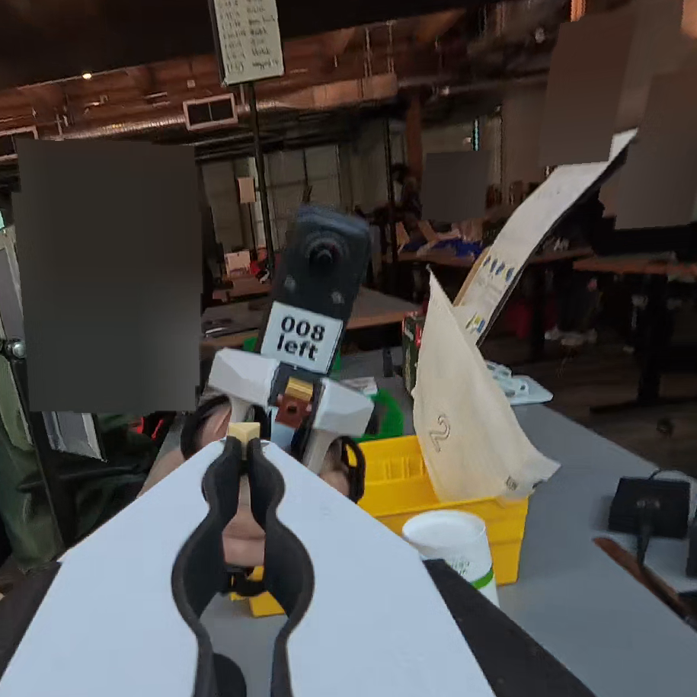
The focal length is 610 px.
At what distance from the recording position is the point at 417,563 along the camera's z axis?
92 mm

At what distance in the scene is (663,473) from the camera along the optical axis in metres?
0.836

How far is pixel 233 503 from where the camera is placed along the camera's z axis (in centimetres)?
12.5

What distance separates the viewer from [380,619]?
7.9 centimetres

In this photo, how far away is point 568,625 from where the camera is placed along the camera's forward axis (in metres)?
0.530

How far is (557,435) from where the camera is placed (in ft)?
3.466
